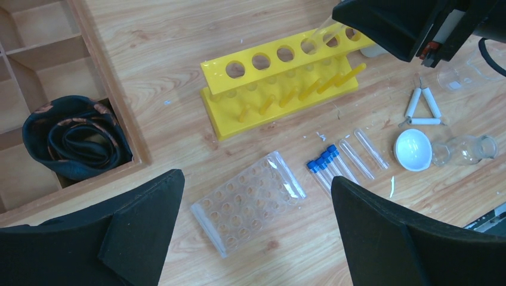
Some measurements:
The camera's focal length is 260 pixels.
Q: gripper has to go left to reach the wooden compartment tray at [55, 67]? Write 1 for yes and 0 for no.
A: 1
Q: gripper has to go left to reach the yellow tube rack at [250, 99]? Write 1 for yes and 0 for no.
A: 1
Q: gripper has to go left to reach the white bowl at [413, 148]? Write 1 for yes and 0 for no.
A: 0
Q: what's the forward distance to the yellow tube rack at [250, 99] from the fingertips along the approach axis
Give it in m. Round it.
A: 0.20 m
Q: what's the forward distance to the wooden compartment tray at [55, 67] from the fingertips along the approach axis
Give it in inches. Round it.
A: 8 in
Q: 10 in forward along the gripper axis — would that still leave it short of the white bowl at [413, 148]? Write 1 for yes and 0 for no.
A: 0
